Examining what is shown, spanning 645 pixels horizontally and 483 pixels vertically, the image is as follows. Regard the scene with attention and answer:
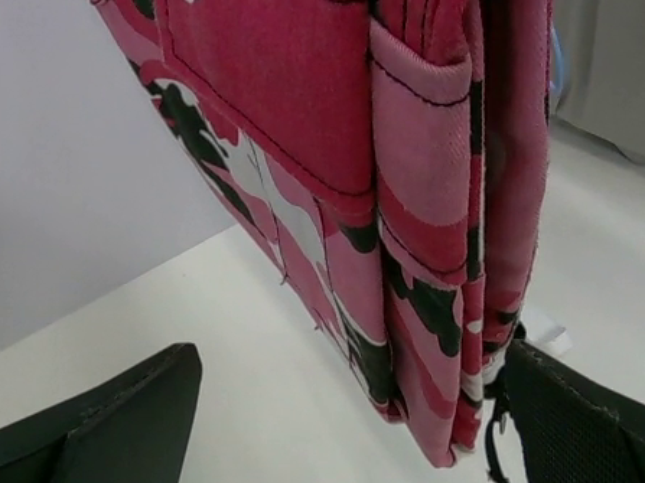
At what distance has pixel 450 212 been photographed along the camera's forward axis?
0.118m

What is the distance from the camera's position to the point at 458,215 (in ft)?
0.388

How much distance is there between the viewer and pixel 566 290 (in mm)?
520

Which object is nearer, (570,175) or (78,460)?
(78,460)

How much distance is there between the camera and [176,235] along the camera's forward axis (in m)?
0.673

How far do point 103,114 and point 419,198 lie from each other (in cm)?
50.6

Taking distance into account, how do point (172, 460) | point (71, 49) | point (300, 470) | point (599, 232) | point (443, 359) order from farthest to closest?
point (599, 232) > point (71, 49) > point (300, 470) > point (443, 359) > point (172, 460)

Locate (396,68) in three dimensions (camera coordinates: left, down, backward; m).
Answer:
(-0.013, -0.031, -0.102)

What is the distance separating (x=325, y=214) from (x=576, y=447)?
0.086 meters

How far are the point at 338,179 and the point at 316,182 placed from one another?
0.036ft

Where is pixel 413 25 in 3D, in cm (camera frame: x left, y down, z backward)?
(-1.5, -3.6, -9.6)

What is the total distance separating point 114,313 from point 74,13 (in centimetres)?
31.5

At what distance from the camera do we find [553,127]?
2.232 feet

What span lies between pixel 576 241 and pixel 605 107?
141mm

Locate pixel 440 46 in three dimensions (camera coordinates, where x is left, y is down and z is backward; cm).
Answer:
(-2.0, -3.2, -9.5)

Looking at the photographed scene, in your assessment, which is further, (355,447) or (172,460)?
(355,447)

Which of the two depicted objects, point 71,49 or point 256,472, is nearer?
point 256,472

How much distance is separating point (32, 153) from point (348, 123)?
509mm

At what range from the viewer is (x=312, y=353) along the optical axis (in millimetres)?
543

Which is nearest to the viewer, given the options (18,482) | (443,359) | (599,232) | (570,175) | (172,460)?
(18,482)

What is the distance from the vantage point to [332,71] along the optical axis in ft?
0.382

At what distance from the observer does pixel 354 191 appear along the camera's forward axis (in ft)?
0.450

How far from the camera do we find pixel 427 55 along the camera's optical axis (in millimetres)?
97
